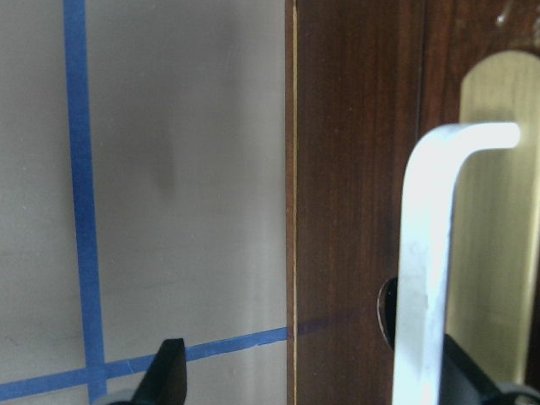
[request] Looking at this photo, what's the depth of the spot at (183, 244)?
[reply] It's 24.3 cm away.
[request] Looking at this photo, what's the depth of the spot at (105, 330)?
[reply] It's 23.1 cm away.
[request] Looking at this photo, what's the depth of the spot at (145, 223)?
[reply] It's 23.1 cm away.
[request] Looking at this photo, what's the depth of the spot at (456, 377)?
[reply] It's 12.1 cm away.
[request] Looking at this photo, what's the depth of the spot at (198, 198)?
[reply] It's 24.2 cm away.
